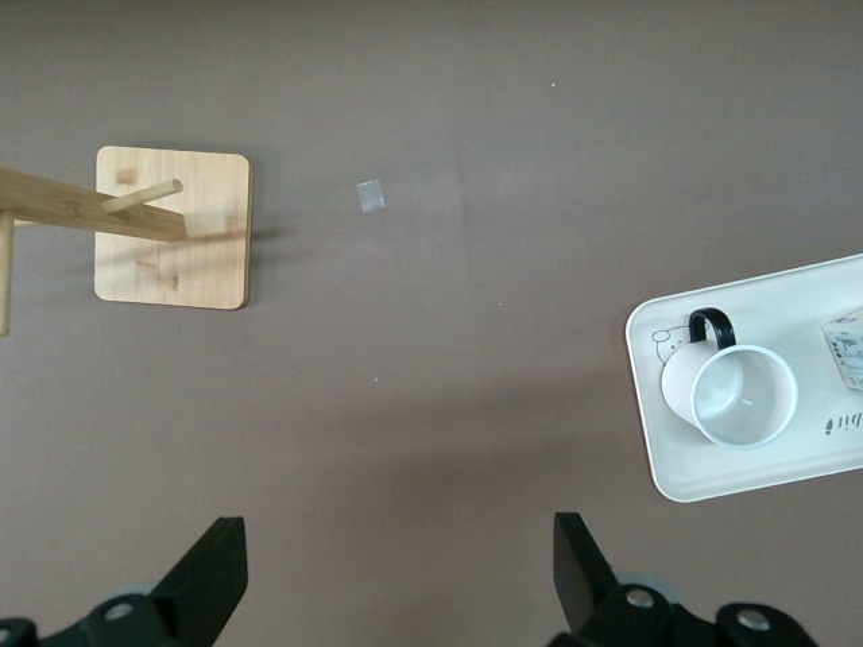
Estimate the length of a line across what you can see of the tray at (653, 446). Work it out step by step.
True span ≈ 22.0 cm
Opposite edges: (739, 280), (780, 484)
Span in the image = √((780 - 739)² + (484 - 280)²) = 208 px
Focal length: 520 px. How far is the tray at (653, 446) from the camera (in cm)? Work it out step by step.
Distance from the camera = focal length × true span / span in the image = 520 × 22.0 / 208 = 55.0 cm
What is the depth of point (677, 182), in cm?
53.0
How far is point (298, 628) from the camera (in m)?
0.579
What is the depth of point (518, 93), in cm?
52.9
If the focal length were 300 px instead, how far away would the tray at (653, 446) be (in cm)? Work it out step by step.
Distance from the camera = focal length × true span / span in the image = 300 × 22.0 / 208 = 31.7 cm
